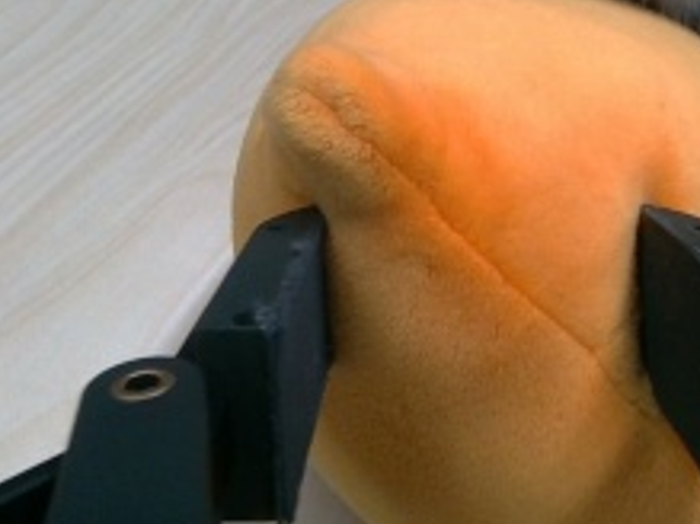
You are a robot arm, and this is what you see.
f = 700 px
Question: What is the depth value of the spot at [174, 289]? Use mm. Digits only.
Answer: 203

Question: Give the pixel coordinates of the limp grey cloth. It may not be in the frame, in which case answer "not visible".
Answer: not visible

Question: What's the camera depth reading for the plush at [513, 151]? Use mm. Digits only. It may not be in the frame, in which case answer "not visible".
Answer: 91

